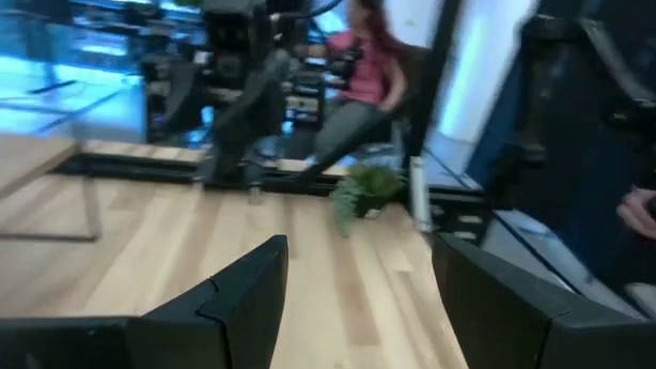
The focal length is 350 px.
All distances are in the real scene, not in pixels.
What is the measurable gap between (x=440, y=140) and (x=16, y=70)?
179.14 inches

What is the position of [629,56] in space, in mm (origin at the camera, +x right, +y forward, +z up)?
(1825, 2083, 776)

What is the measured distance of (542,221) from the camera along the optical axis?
2.76 metres

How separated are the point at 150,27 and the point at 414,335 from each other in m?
3.91

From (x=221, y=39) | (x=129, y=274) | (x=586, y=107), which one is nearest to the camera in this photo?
(x=221, y=39)

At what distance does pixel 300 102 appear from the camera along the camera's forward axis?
0.34 m

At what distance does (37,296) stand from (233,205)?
30.6cm

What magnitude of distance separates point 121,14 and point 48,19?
654mm

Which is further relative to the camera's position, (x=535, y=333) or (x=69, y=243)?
(x=69, y=243)

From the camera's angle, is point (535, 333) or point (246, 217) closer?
point (535, 333)

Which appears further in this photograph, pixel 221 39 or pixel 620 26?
pixel 620 26

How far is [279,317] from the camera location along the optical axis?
0.09 m

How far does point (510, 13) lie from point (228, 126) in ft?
12.69

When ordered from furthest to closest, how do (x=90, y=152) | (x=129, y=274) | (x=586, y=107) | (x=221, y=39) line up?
(x=586, y=107) → (x=90, y=152) → (x=129, y=274) → (x=221, y=39)

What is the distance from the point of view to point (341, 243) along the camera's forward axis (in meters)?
0.58

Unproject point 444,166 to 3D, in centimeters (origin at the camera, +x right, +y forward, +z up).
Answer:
(123.2, 365.0, 19.2)

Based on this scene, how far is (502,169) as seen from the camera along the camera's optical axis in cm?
76.8

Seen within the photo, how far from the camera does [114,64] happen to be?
3.50 meters

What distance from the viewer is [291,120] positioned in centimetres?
34.1

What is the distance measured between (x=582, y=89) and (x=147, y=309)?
2.93 meters

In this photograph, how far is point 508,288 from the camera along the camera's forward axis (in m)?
0.07

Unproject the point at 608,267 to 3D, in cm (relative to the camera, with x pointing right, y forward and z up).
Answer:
(173.6, 211.2, -51.6)

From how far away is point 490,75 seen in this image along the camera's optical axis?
11.808ft
